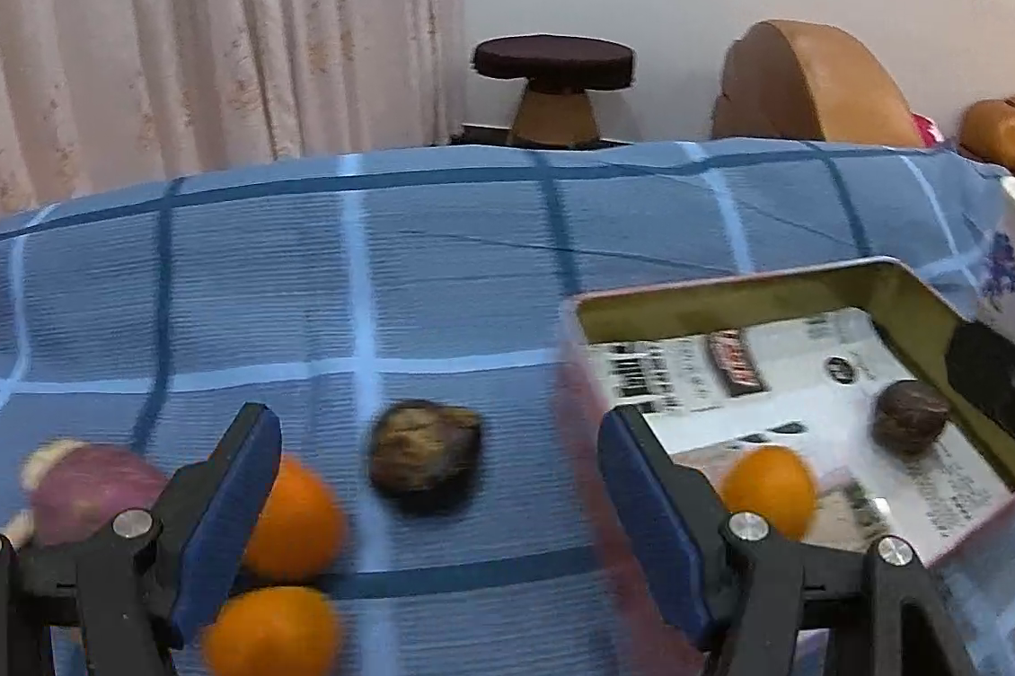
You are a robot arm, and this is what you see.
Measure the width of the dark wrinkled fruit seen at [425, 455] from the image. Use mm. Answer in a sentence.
A grasp on the dark wrinkled fruit seen at [425, 455] requires a jaw opening of about 38 mm.
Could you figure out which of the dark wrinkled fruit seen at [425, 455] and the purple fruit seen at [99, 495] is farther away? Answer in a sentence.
Between the dark wrinkled fruit seen at [425, 455] and the purple fruit seen at [99, 495], the more distant from the lens is the dark wrinkled fruit.
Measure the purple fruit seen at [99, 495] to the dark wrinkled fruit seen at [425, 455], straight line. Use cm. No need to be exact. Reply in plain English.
Straight-line distance, the purple fruit seen at [99, 495] to the dark wrinkled fruit seen at [425, 455]: 10 cm.
